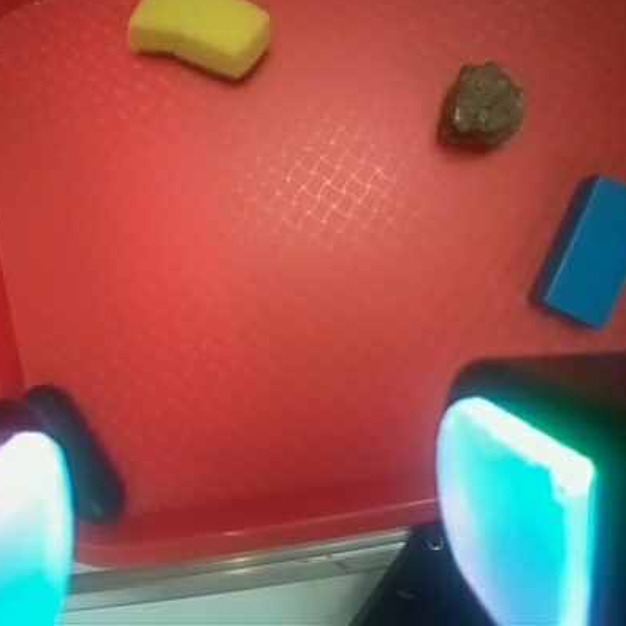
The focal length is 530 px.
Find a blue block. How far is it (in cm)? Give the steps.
Location: (596, 251)
Edges: (565, 318), (625, 185)
Size in the image = √((625 - 565)² + (318 - 185)²) = 146 px
Real size ≈ 6.3 cm
Distance = focal length × real size / size in the image = 530 × 6.3 / 146 = 22.9 cm
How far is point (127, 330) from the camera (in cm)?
25.0
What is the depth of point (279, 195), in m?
0.25
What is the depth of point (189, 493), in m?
0.24
